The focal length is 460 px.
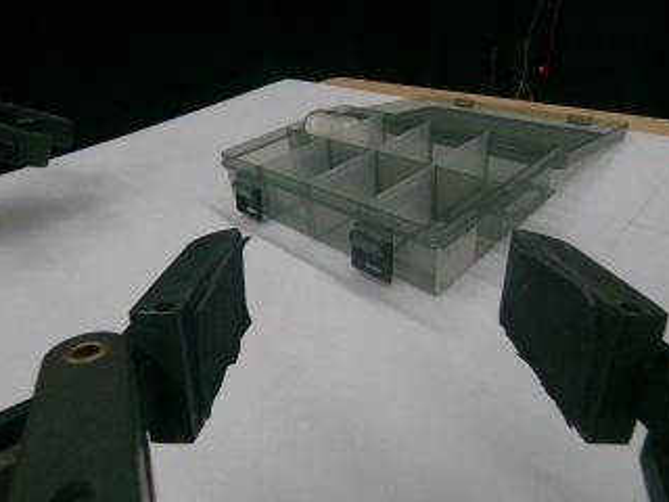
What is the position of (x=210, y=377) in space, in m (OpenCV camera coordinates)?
(-0.022, 0.022, 0.080)

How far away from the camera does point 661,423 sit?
68 millimetres

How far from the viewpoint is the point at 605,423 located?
7.5cm

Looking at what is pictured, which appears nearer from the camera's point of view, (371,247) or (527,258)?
(527,258)

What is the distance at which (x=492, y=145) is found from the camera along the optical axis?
0.313m

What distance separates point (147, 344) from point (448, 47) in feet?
5.026

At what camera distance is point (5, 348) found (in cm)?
24.5

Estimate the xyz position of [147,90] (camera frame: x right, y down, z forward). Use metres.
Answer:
(-0.381, -0.326, 0.924)

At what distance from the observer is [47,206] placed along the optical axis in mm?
395

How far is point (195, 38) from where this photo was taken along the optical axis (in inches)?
38.54

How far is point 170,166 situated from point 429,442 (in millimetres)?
366

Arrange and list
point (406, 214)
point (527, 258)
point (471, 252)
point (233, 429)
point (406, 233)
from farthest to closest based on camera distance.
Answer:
point (406, 214), point (471, 252), point (406, 233), point (233, 429), point (527, 258)

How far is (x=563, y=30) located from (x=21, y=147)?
5.940 ft

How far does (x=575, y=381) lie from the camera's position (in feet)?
0.258

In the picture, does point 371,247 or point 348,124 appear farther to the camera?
point 348,124

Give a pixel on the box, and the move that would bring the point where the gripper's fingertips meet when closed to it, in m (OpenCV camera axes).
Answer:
(398, 189), offset (0.027, -0.042, 0.146)

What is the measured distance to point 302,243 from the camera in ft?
0.972

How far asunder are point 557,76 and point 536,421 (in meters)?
1.838
